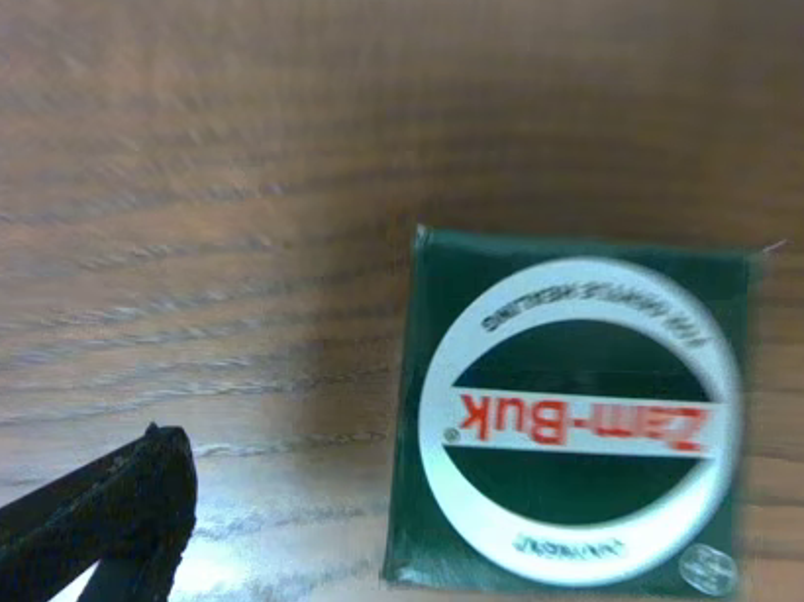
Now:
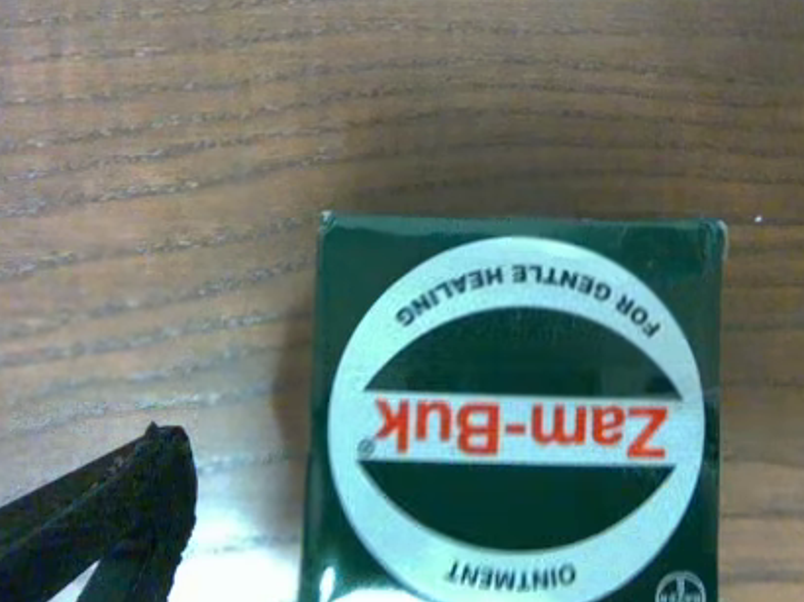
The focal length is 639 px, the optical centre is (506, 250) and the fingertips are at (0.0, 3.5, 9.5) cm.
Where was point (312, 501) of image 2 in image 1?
[399, 479]
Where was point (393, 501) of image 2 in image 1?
[471, 481]
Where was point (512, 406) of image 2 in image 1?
[577, 404]
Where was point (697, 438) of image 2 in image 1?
[730, 435]
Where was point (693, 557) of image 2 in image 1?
[719, 535]
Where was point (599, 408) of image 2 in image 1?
[650, 408]
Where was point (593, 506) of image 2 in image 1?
[640, 489]
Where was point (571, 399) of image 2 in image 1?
[627, 399]
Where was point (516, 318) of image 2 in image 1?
[584, 329]
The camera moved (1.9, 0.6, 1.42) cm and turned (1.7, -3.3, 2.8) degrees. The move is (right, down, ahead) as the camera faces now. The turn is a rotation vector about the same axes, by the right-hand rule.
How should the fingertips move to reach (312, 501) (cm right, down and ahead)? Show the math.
In image 1: (399, 479)
Lens distortion: small
Corrected for the turn = (399, 479) rotated by (-1.7, 3.3, -2.8) degrees = (447, 503)
Shift in x = 447 - 312 = 135 px
Pixels from centre = 447 - 506 = -59 px
Depth = (focal length · move right - pixels from centre · move ahead) / shift = (639 · 1.9 - (-59) · 1.42) / 135 = (1214.1 - (-83.78)) / 135 = 1297.88 / 135 = 9.6 cm
Right of the camera = (x - centre x) · depth / focal length = (312 - 506) · 9.6 / 639 = -2.9 cm
Down from the camera = (y - centre y) · depth / focal length = (501 - 250) · 9.6 / 639 = 3.8 cm
From the fingertips = (right, down, depth) - fingertips = (-2.9, 3.8, 9.6) - (0.0, 3.5, 9.5) = (-2.9, 0.3, 0.1) cm
Is that point where the fingertips would close? maybe
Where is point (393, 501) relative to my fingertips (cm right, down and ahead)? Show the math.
In image 1: (471, 481)
Lens distortion: small
Corrected for the turn = (471, 481) rotated by (-1.7, 3.3, -2.8) degrees = (520, 503)
Shift in x = 520 - 393 = 127 px
Pixels from centre = 520 - 506 = 14 px
Depth = (focal length · move right - pixels from centre · move ahead) / shift = (639 · 1.9 - 14 · 1.42) / 127 = (1214.1 - 19.88) / 127 = 1194.22 / 127 = 9.4 cm
Right of the camera = (x - centre x) · depth / focal length = (393 - 506) · 9.4 / 639 = -1.7 cm
Down from the camera = (y - centre y) · depth / focal length = (501 - 250) · 9.4 / 639 = 3.7 cm
From the fingertips = (right, down, depth) - fingertips = (-1.7, 3.7, 9.4) - (0.0, 3.5, 9.5) = (-1.7, 0.2, -0.1) cm
Is that point where the fingertips would close? yes
